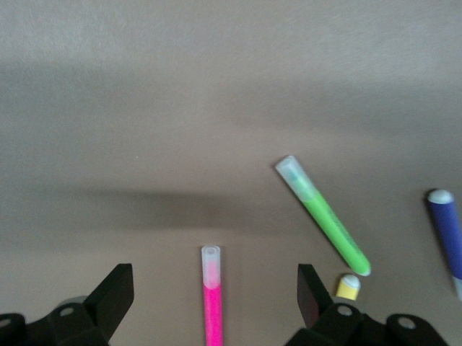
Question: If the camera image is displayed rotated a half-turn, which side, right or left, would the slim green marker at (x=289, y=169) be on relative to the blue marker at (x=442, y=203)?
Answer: right

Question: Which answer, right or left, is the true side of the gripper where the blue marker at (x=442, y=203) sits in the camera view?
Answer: right

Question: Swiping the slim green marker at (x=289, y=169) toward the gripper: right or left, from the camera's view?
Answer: left

